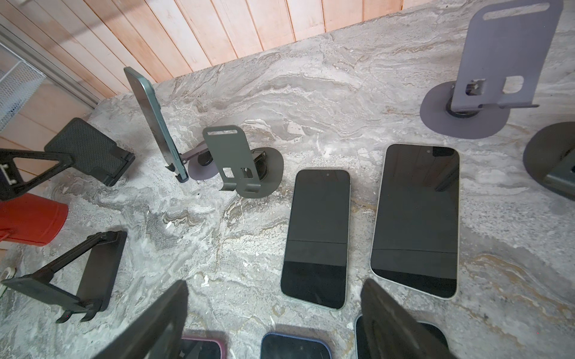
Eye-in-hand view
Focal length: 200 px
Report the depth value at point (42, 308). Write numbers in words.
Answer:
thirty-five centimetres
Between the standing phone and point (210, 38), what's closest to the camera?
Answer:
the standing phone
